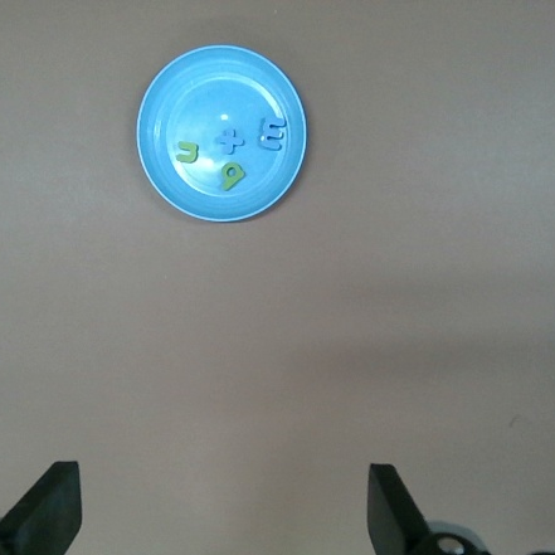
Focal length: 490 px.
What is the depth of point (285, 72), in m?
0.58
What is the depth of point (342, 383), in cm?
64.4
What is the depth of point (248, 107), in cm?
58.3
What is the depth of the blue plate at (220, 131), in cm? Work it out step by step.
Actual size ≈ 19.8 cm
Edges: (222, 45), (222, 220)
Apparent size = 220 - 45 = 175 px
Depth = focal length · actual size / apparent size = 490 · 19.8 / 175 = 55.4 cm
